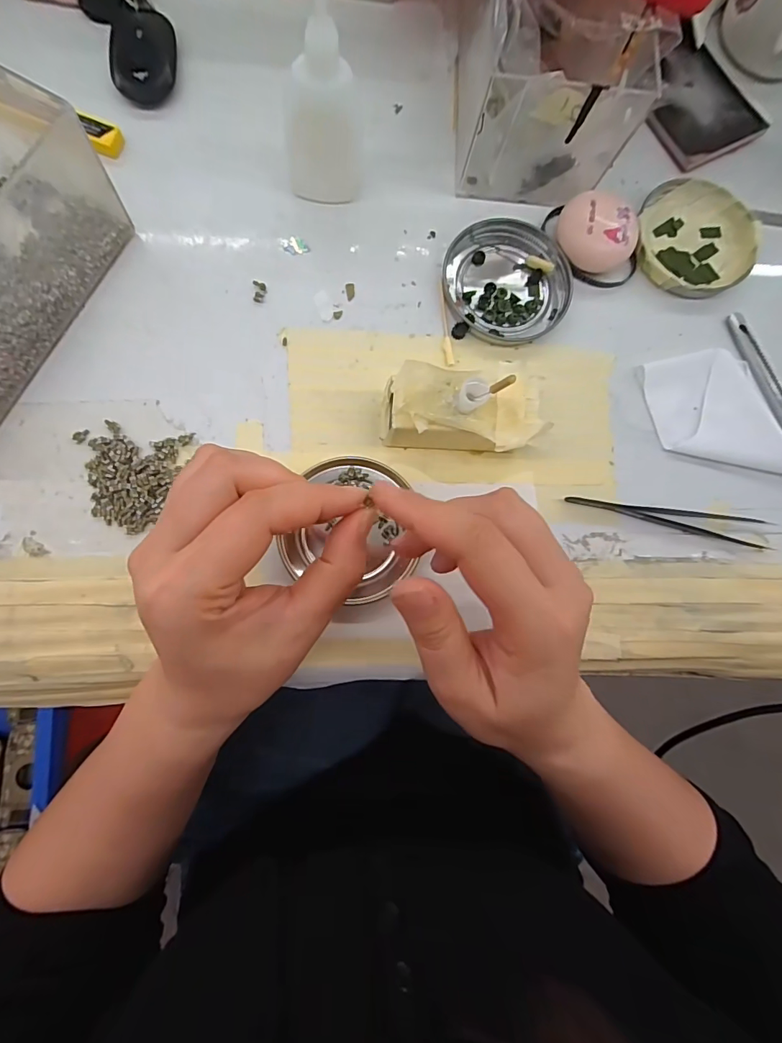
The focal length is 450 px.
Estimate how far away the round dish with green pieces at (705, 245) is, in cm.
29.0
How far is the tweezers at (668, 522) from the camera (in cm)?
26.6
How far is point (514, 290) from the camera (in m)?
0.274
